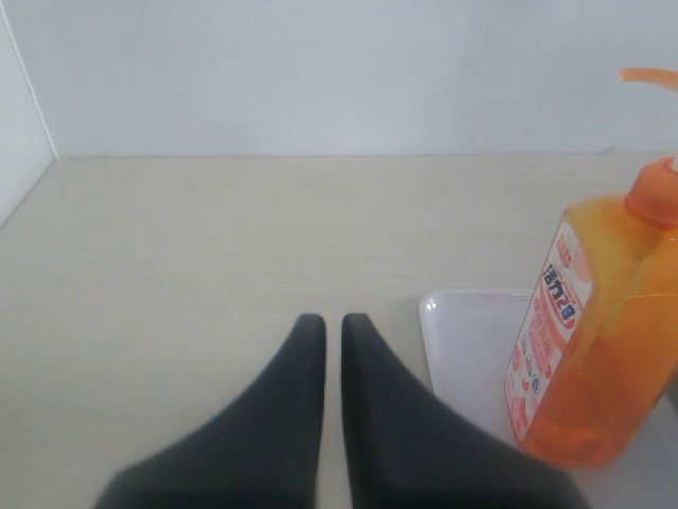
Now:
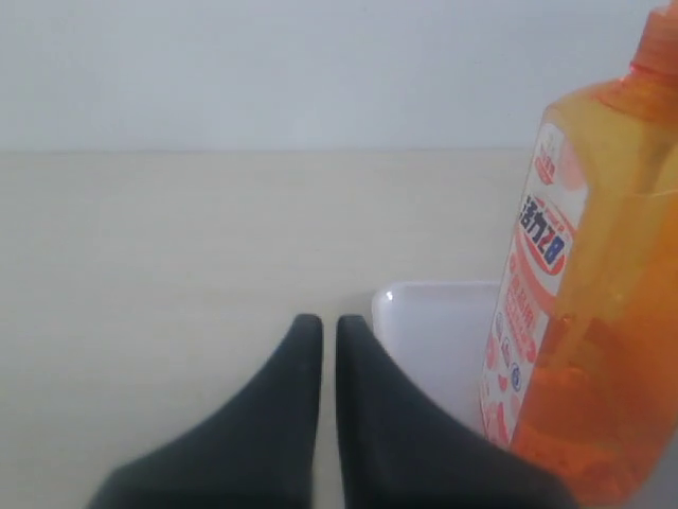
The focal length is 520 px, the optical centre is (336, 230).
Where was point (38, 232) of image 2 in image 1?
[138, 239]
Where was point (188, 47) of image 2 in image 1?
[250, 72]
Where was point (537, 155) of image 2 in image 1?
[558, 239]
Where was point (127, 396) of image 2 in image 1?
[244, 383]
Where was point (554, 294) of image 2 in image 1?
[567, 341]
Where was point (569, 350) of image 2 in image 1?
[574, 374]
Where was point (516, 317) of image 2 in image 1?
[538, 344]
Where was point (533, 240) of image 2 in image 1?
[553, 296]
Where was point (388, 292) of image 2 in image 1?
[430, 298]
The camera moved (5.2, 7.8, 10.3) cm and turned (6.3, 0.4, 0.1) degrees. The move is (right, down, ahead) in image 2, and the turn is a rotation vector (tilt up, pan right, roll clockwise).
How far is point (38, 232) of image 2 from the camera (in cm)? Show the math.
Same point in image 1: (138, 239)
Lens distortion: small
Without the rotation = (138, 239) rotated by (-6.3, -0.4, -0.1) degrees = (132, 297)
Shift in x = 132 - 38 = 94 px
Pixels from centre = 132 - 336 = -204 px
Depth = (focal length * move right - pixels from centre * move ahead) / shift = (520 * 5.2 - (-204) * 10.3) / 94 = (2704 - (-2101.2)) / 94 = 4805.2 / 94 = 51.1 cm
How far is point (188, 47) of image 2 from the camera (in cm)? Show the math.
Same point in image 1: (250, 72)
Lens distortion: small
Without the rotation = (250, 72) rotated by (-6.3, -0.4, -0.1) degrees = (248, 133)
Shift in y = 133 - 47 = 86 px
Pixels from centre = 133 - 230 = -97 px
Depth = (focal length * move down - pixels from centre * move ahead) / shift = (520 * 7.8 - (-97) * 10.3) / 86 = (4056 - (-999.1)) / 86 = 5055.1 / 86 = 58.8 cm
